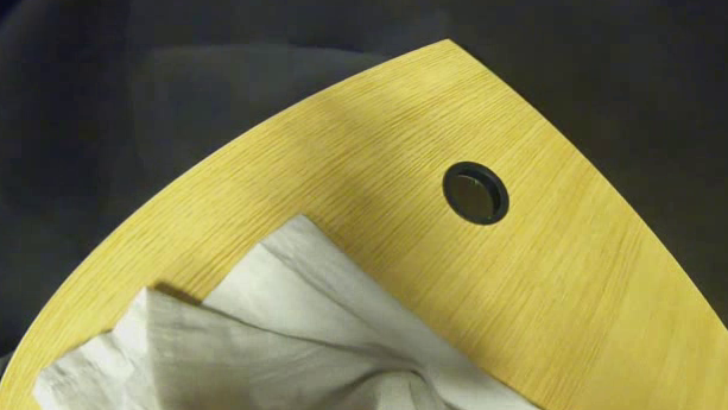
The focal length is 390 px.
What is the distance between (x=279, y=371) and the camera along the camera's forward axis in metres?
0.190

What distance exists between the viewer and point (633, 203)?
326mm

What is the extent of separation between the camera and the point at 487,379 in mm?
207

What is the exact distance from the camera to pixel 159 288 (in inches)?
8.08

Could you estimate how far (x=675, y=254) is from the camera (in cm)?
31.2

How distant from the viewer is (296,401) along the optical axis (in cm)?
18.1
